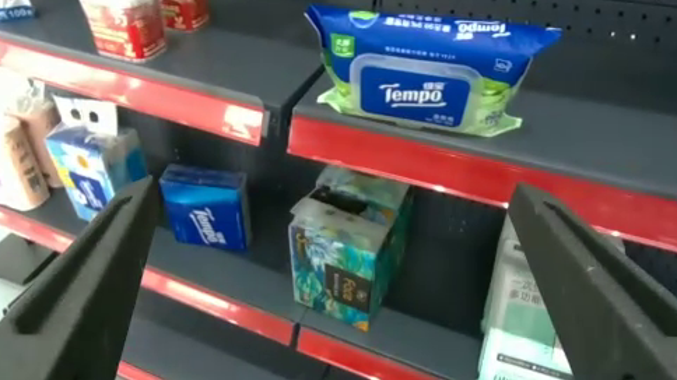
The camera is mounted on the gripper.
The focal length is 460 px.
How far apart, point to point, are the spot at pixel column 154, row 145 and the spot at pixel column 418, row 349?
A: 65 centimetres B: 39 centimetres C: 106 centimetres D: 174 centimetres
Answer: A
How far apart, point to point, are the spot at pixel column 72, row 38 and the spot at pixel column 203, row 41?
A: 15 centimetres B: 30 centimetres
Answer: A
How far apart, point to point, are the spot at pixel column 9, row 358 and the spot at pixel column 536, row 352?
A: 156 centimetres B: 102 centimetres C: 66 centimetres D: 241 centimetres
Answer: C
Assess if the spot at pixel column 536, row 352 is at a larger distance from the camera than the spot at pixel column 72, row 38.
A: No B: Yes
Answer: B
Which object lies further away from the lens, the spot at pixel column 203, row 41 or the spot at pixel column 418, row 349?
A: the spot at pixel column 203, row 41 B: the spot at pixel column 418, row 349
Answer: B
